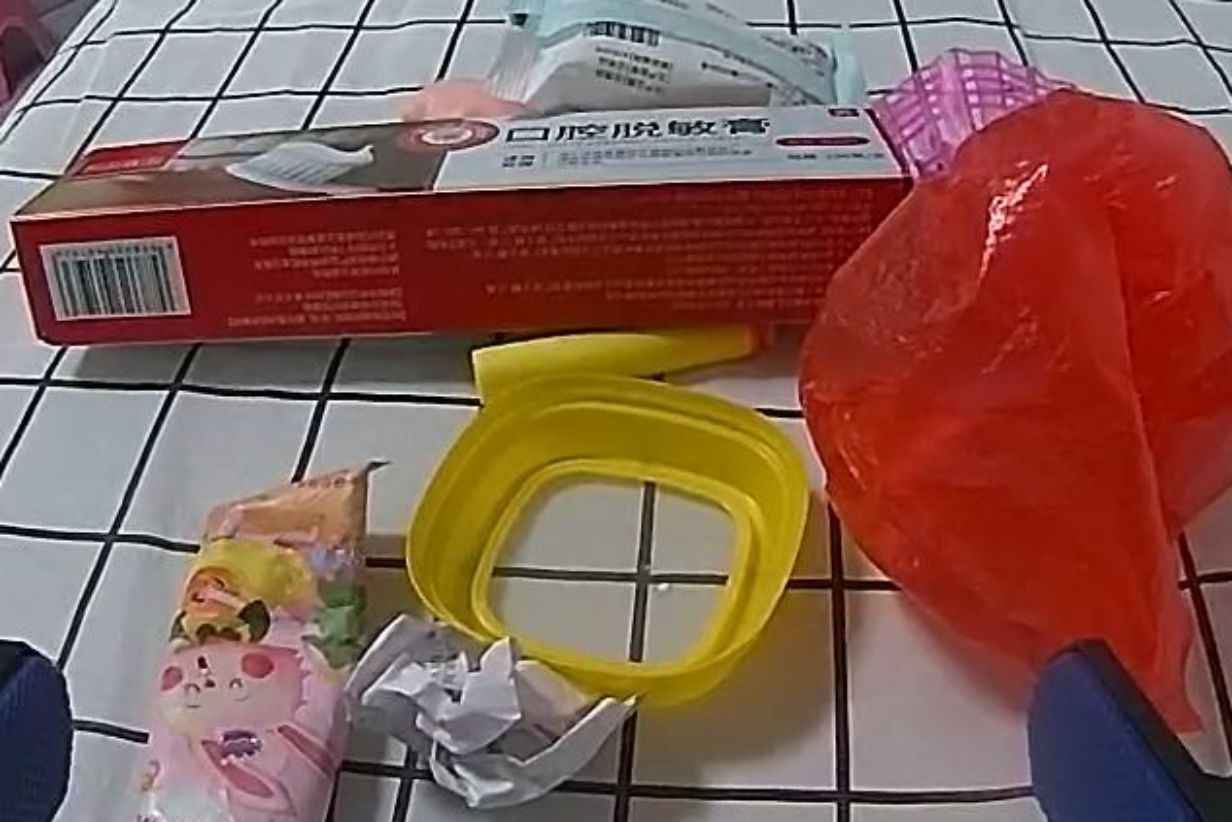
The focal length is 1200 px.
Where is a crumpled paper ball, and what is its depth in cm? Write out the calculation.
Location: (488, 710)
Opposite edges: (355, 661), (580, 771)
Apparent size = sqrt((580 - 355)^2 + (771 - 661)^2) = 250 px
Real size: about 4.1 cm
Distance = focal length * real size / apparent size = 1200 * 4.1 / 250 = 19.7 cm
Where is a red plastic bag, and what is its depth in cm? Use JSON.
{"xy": [1052, 389], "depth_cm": 16.8}
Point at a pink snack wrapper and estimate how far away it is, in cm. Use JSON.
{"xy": [236, 797], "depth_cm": 18.5}
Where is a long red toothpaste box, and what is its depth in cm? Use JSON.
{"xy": [469, 234], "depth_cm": 26.3}
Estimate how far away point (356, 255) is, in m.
0.266
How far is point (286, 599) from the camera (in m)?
0.221
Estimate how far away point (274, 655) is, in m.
0.211
